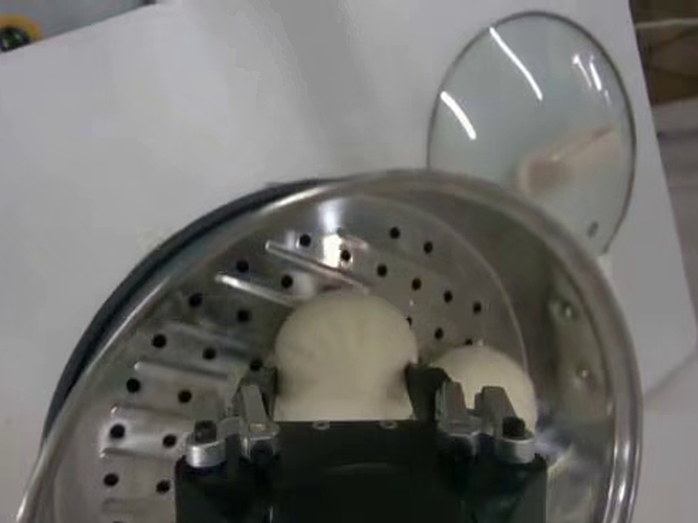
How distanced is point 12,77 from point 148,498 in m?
0.285

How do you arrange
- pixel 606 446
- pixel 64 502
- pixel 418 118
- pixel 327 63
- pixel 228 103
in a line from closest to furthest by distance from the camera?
pixel 64 502, pixel 606 446, pixel 228 103, pixel 327 63, pixel 418 118

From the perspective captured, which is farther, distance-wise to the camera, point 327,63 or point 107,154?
point 327,63

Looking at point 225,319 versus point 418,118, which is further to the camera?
point 418,118

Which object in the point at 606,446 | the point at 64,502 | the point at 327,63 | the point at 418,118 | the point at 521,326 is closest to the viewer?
the point at 64,502

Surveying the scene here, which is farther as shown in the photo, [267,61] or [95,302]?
[267,61]

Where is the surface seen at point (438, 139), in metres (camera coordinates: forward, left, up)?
(0.455, -0.085, 0.116)

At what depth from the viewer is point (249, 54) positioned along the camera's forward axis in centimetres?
37.1

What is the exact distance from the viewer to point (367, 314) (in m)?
0.237

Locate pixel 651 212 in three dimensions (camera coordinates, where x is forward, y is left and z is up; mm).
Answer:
(600, -375, 61)

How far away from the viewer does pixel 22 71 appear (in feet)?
0.999

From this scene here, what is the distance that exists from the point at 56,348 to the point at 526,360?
0.328 metres

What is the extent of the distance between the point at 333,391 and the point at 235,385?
51 millimetres

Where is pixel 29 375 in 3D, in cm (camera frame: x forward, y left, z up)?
(31.8, 22.9, -8.2)

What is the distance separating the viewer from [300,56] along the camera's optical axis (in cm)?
39.0

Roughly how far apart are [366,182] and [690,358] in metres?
0.670

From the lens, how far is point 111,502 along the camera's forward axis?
0.698ft

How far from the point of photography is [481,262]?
11.63 inches

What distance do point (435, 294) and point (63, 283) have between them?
0.261m

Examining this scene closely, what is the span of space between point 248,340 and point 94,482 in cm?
9.5

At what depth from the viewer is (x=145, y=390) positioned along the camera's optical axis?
0.704ft

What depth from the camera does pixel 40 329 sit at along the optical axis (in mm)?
319

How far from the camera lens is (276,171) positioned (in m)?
0.388
